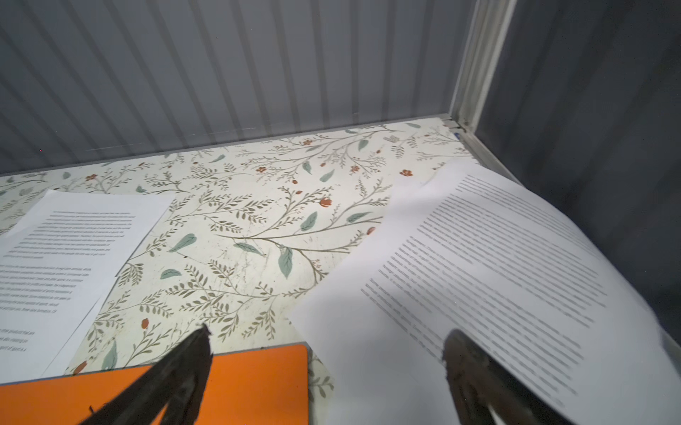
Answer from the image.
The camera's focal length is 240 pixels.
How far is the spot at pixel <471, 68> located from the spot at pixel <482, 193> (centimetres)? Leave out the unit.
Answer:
24.4
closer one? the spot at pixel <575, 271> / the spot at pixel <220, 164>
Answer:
spot at pixel <575, 271>
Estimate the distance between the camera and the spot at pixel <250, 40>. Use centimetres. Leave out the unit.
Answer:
37.0
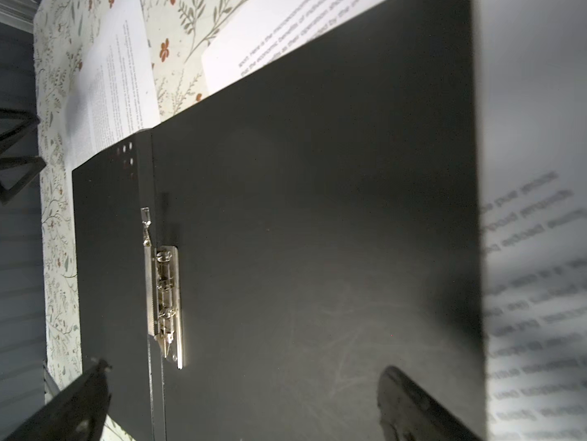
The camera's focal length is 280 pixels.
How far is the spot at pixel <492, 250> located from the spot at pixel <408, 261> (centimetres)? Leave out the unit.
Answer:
2.7
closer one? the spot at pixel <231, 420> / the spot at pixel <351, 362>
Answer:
spot at pixel <351, 362>
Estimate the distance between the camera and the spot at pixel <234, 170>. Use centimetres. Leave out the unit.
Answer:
18.3
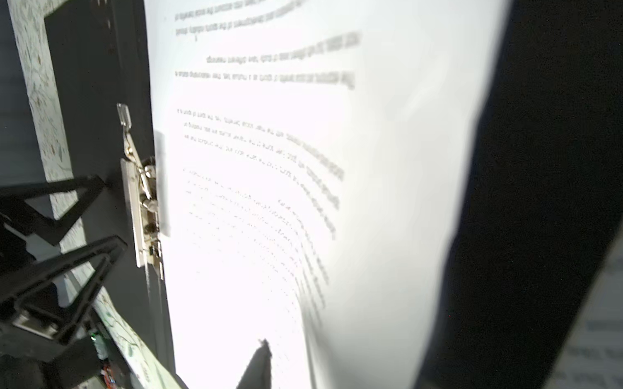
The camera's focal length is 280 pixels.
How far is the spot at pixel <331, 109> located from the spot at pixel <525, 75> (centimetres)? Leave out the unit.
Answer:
4.7
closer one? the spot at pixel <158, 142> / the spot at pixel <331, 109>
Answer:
spot at pixel <331, 109>
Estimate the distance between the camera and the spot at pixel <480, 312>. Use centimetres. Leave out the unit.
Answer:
7.9
